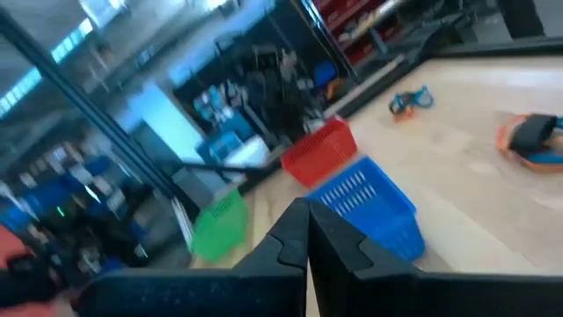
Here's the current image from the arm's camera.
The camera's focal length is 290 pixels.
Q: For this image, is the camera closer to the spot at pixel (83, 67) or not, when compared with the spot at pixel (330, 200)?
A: nope
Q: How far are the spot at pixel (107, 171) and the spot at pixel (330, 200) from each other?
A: 423 cm
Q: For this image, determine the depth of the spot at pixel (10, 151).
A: 319 cm
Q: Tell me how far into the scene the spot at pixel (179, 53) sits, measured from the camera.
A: 358 cm
